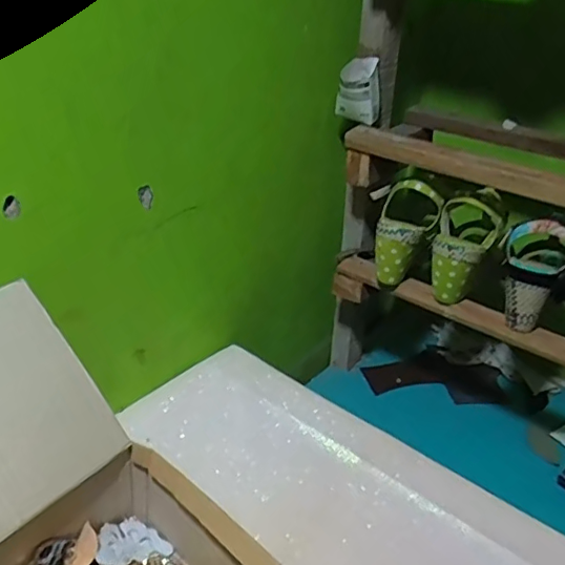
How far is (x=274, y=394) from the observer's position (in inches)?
30.21

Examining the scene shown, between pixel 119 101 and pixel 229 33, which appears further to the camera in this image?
pixel 229 33

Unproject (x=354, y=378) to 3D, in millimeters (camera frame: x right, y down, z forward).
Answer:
(123, 164, 1023)

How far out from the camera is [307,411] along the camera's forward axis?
73.8 centimetres

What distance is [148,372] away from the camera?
757 mm

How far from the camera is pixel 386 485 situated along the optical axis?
658mm

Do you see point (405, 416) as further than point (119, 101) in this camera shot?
Yes

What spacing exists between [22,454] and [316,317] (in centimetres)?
58.6

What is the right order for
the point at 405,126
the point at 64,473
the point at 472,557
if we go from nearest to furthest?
1. the point at 64,473
2. the point at 472,557
3. the point at 405,126

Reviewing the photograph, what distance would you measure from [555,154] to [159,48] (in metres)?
0.515

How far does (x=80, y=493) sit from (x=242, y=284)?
37.3 centimetres

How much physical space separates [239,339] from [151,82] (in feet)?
1.288

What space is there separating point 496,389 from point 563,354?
13.03 inches

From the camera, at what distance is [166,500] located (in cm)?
55.8

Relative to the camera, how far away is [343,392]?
1035 mm

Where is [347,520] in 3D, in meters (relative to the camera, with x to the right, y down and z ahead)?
(0.067, 0.246, 0.621)

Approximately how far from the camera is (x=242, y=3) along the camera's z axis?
66.2 cm

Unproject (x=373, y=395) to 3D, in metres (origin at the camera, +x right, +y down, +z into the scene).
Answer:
(0.152, 0.189, 1.004)

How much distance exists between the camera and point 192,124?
676 mm

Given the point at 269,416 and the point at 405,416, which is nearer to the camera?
the point at 269,416

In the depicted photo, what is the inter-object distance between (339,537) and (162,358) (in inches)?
12.23

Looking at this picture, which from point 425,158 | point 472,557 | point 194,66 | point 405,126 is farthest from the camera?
point 405,126

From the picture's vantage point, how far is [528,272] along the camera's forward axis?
0.686 metres
